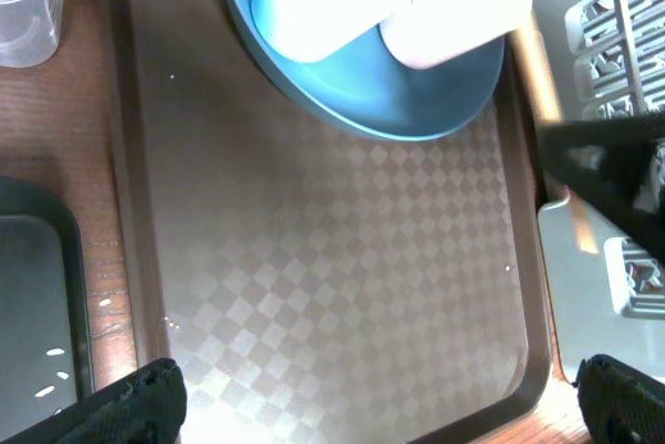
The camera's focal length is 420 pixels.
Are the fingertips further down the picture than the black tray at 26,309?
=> Yes.
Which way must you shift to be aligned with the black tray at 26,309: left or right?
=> The black tray at 26,309 is positioned to the gripper's left.
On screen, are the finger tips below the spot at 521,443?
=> No.
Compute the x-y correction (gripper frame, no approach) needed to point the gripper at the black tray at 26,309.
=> To center the black tray at 26,309 on the tool axis, the gripper moves 15.9 centimeters to the left and 4.2 centimeters down.
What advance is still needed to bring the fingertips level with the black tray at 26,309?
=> Measured along the approach axis, the fingertips are short of the black tray at 26,309 by 8.1 centimeters.
